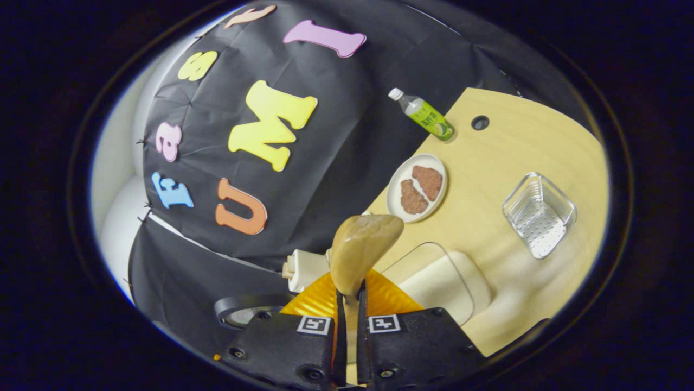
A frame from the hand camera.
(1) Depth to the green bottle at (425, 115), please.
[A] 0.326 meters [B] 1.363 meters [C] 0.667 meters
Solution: [A]
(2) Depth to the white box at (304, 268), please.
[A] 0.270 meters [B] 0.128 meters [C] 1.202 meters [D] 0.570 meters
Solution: [D]
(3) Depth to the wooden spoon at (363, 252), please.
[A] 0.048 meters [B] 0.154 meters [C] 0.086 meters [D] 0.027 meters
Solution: [C]
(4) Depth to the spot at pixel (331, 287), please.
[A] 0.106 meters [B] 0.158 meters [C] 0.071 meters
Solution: [A]
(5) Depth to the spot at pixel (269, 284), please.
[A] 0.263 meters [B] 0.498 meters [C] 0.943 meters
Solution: [C]
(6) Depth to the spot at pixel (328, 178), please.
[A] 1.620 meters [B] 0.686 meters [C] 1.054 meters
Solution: [B]
